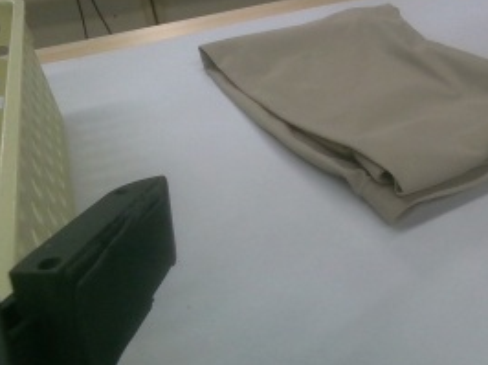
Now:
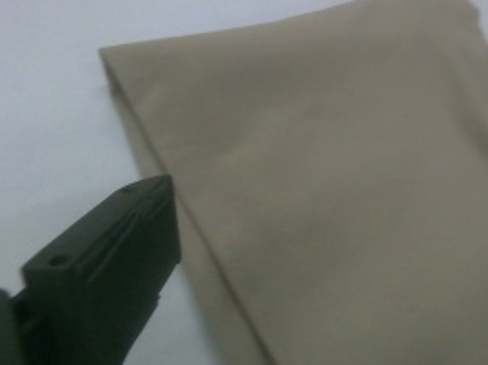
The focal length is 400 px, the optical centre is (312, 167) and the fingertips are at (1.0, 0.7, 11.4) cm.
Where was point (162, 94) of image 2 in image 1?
[231, 59]
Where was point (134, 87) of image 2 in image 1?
[218, 58]
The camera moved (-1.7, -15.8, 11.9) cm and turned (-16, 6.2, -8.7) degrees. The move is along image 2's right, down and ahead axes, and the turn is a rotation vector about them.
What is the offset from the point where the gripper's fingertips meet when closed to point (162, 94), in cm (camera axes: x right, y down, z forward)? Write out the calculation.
Same point in image 1: (231, 59)
Lens distortion: small
Corrected for the turn = (231, 59) rotated by (16, -6.2, 8.7) degrees = (200, -97)
Disparity in y = -97 - 94 = -191 px
Pixels from centre = -97 - 167 = -264 px
Depth = (focal length * move down - pixels from centre * move ahead) / disparity = (400 * (-15.8) - (-264) * 11.9) / (-191) = (-6320 - (-3141.6)) / (-191) = -3178.4 / (-191) = 16.6 cm
Right of the camera = (x - centre x) * depth / focal length = (162 - 312) * 16.6 / 400 = -6.2 cm
Down from the camera = (y - centre y) * depth / focal length = (94 - 167) * 16.6 / 400 = -3.0 cm
From the fingertips = (right, down, depth) - fingertips = (-6.2, -3.0, 16.6) - (1.0, 0.7, 11.4) = (-7.2, -3.7, 5.2) cm
Is that point where the fingertips would close? no
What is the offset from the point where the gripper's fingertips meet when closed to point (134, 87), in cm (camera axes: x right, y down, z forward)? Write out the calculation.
Same point in image 1: (218, 58)
Lens distortion: small
Corrected for the turn = (218, 58) rotated by (16, -6.2, 8.7) degrees = (185, -101)
Disparity in y = -101 - 87 = -188 px
Pixels from centre = -101 - 167 = -268 px
Depth = (focal length * move down - pixels from centre * move ahead) / disparity = (400 * (-15.8) - (-268) * 11.9) / (-188) = (-6320 - (-3189.2)) / (-188) = -3130.8 / (-188) = 16.7 cm
Right of the camera = (x - centre x) * depth / focal length = (134 - 312) * 16.7 / 400 = -7.4 cm
Down from the camera = (y - centre y) * depth / focal length = (87 - 167) * 16.7 / 400 = -3.3 cm
From the fingertips = (right, down, depth) - fingertips = (-7.4, -3.3, 16.7) - (1.0, 0.7, 11.4) = (-8.4, -4.0, 5.3) cm
Is that point where the fingertips would close? no
